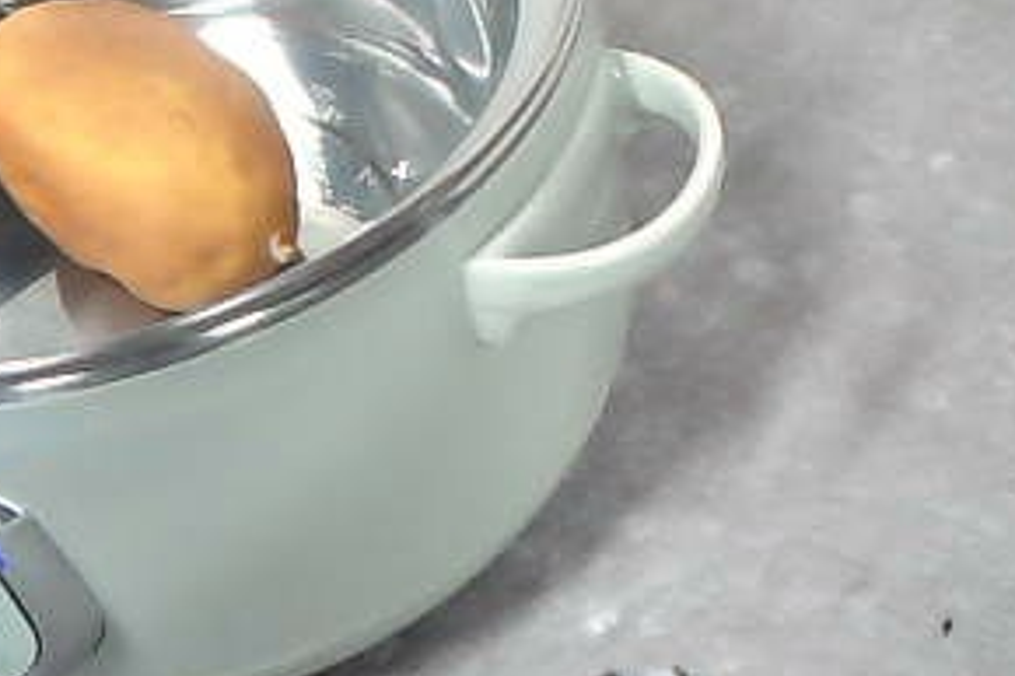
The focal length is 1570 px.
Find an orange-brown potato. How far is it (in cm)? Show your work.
Location: (134, 152)
Edges: (49, 237), (225, 61)
Apparent span = √((225 - 49)² + (237 - 61)²) = 249 px
True span ≈ 6.0 cm
Depth = focal length · true span / apparent span = 1570 · 6.0 / 249 = 37.8 cm
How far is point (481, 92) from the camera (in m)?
0.412
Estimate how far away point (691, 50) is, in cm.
53.5
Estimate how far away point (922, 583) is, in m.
0.402
